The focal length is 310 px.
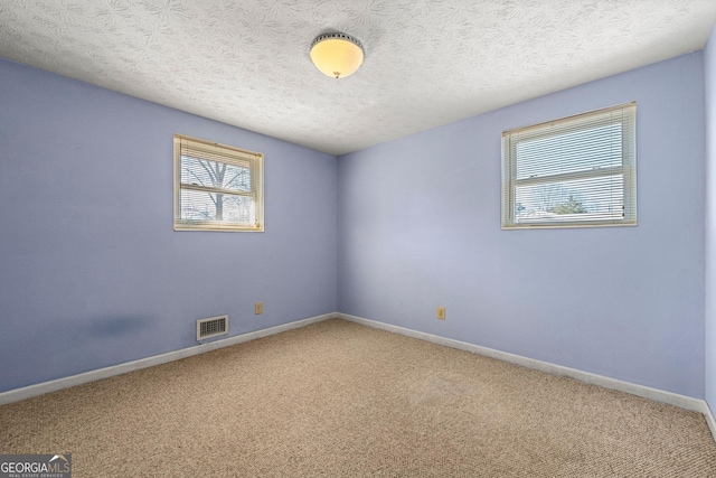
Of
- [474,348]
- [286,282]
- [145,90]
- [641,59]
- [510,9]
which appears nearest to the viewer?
[510,9]

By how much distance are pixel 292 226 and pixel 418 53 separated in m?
2.53

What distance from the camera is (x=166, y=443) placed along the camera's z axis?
1.69 metres

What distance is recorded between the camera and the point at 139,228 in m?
2.71

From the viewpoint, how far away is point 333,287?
177 inches

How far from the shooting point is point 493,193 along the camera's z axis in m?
2.99

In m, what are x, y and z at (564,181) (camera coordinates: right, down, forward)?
(1.74, -0.48, 2.58)

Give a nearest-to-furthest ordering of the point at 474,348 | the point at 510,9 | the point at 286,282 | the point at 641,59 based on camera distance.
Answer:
the point at 510,9 → the point at 641,59 → the point at 474,348 → the point at 286,282

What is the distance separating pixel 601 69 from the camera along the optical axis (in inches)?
88.8

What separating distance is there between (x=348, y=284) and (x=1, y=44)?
3750 mm

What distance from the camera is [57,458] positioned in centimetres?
157

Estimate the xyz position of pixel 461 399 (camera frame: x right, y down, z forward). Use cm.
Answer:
(74, 114, 218)

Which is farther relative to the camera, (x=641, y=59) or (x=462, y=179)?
(x=462, y=179)

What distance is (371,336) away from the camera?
364 centimetres

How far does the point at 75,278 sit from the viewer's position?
93.9 inches

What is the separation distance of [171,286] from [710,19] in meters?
4.30

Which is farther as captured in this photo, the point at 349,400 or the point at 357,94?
the point at 357,94

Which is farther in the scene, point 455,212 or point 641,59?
point 455,212

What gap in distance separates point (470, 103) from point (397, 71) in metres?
0.93

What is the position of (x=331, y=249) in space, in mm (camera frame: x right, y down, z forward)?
(-383, 147, 4457)

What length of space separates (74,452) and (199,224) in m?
1.99

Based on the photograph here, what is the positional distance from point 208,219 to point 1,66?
1.73 metres

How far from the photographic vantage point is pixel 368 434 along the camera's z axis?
69.6 inches
